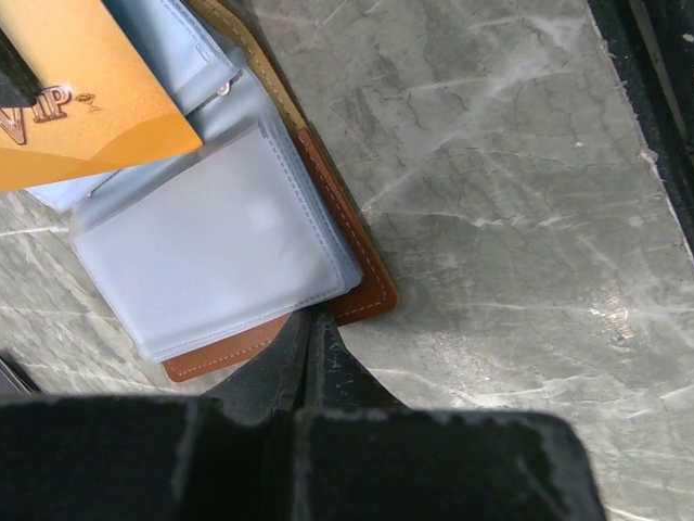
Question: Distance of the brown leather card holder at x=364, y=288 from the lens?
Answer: 5.5 in.

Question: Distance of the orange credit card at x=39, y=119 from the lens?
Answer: 4.8 in.

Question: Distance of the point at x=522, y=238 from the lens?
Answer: 4.7 in.

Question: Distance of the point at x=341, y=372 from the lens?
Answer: 3.6 in.

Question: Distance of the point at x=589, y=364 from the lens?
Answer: 5.0 in.

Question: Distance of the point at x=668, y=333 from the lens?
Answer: 4.6 in.

